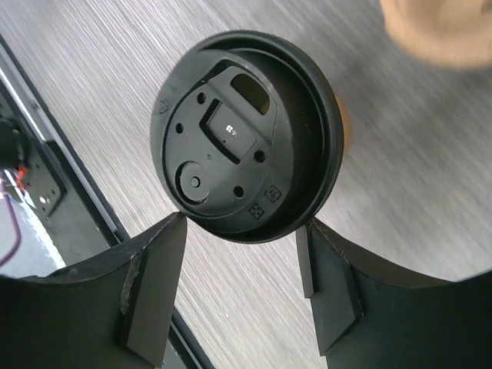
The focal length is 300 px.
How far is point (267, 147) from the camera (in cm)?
10.9
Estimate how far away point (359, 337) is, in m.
0.072
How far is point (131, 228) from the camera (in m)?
0.323
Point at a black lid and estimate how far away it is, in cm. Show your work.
Pixel: (247, 131)
Edge pixels: (193, 219), (303, 53)
Size in pixels = sqrt((303 - 193)^2 + (219 - 53)^2) = 199 px
True size: about 8.0 cm
Depth = focal length * true size / size in pixels = 300 * 8.0 / 199 = 12.1 cm
